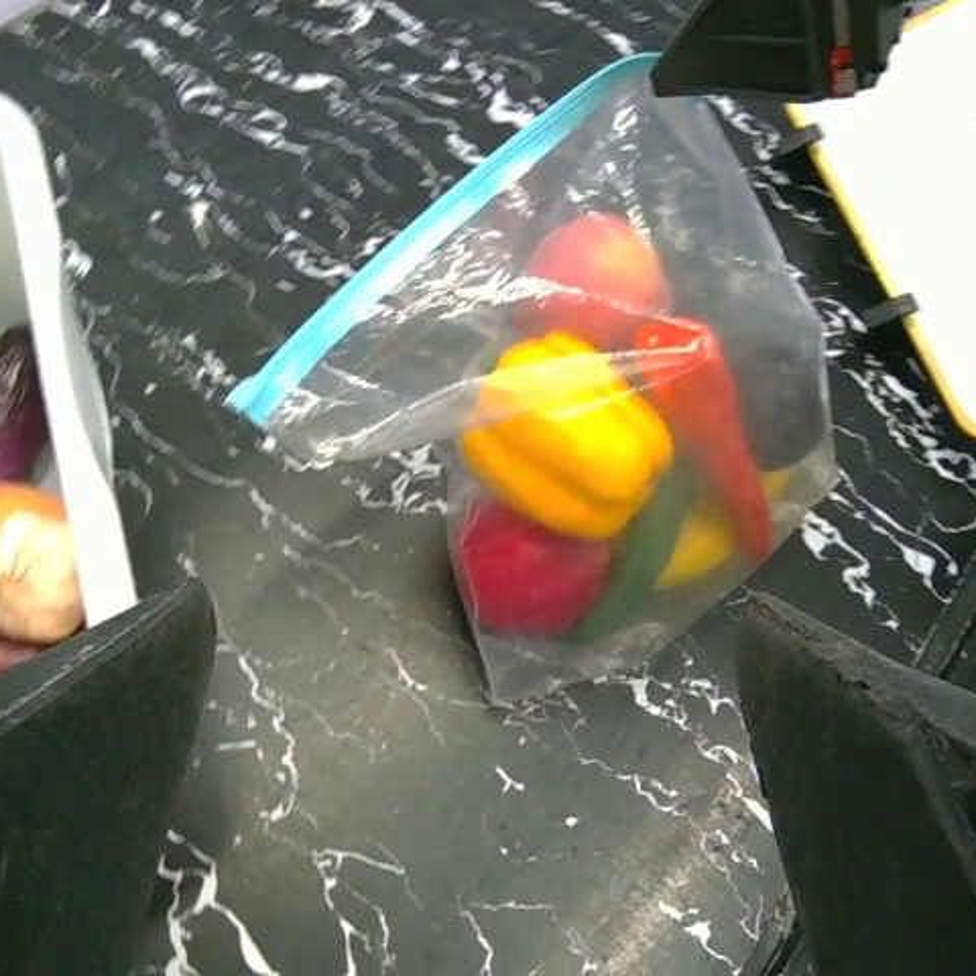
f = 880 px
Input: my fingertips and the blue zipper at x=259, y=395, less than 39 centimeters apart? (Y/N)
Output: Y
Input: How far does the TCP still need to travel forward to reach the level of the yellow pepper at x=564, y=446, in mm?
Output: 161 millimeters in the pointing direction.
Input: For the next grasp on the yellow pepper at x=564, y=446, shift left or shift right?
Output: Looks like right.
